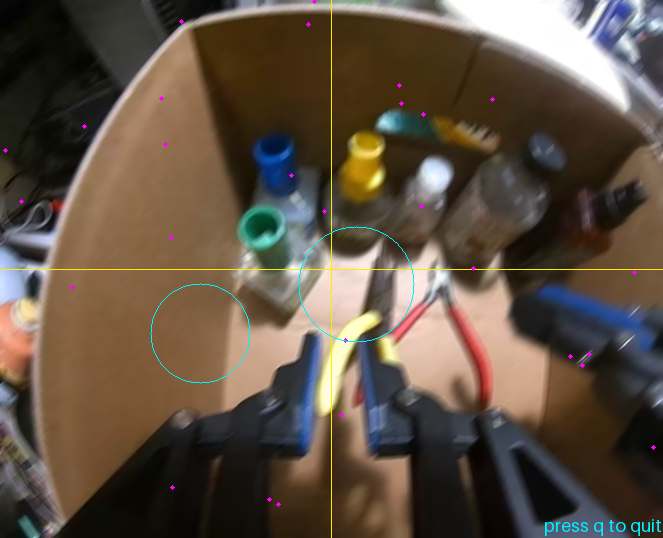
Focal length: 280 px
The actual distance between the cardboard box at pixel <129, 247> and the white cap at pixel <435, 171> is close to seventeen centimetres.
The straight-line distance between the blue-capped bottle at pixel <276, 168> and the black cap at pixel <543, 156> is sixteen centimetres.
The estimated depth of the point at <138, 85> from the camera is eight centimetres.
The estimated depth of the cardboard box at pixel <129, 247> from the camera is ten centimetres.
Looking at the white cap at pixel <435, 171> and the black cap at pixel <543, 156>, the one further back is the white cap.
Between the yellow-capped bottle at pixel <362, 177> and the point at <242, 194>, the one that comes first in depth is the yellow-capped bottle at pixel <362, 177>.
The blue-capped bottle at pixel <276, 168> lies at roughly seventeen centimetres from the camera.
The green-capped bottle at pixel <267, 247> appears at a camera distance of fifteen centimetres.
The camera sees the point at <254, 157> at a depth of twenty-one centimetres.
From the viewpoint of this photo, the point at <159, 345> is twelve centimetres away.
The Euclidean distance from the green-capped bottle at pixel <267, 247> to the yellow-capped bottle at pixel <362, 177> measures seven centimetres.
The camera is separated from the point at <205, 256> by seventeen centimetres.
